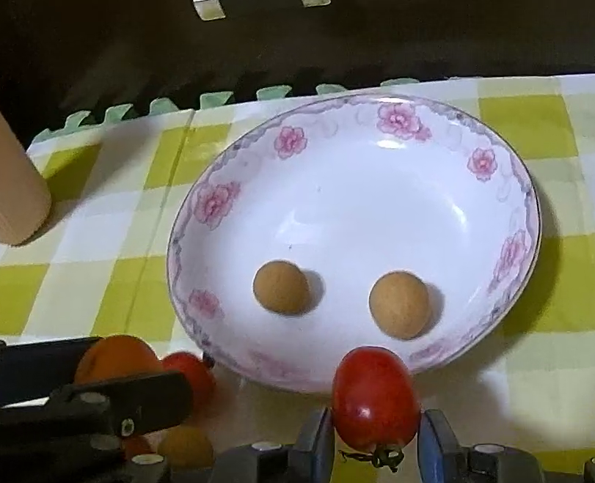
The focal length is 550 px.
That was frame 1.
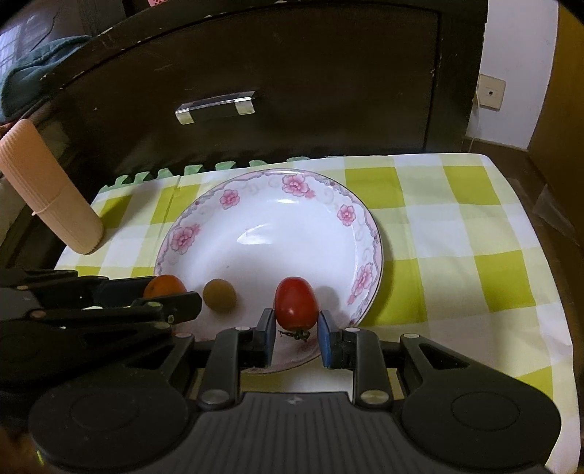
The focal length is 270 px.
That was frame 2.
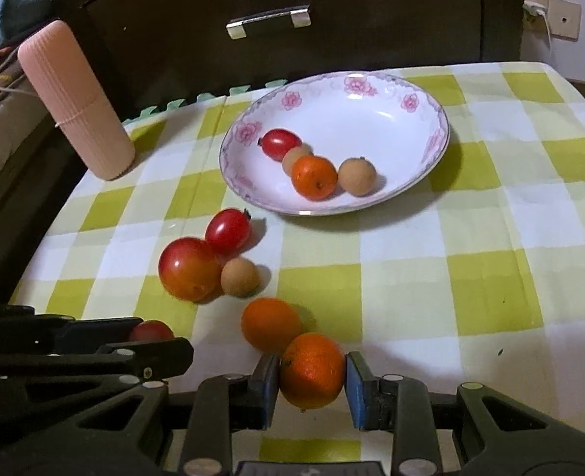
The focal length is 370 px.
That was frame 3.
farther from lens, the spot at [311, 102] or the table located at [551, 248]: the spot at [311, 102]
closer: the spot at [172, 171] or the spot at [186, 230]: the spot at [186, 230]
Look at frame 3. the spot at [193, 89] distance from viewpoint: 43.4 cm
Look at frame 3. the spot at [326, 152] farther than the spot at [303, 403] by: 17.9 cm
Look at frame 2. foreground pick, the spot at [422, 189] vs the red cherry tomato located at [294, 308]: the red cherry tomato located at [294, 308]
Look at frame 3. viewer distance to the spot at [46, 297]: 28.7 cm
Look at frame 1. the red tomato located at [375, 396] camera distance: 13.3 cm
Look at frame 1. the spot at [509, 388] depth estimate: 21.9 cm
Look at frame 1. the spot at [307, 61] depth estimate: 37.4 cm
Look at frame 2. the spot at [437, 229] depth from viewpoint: 22.4 cm
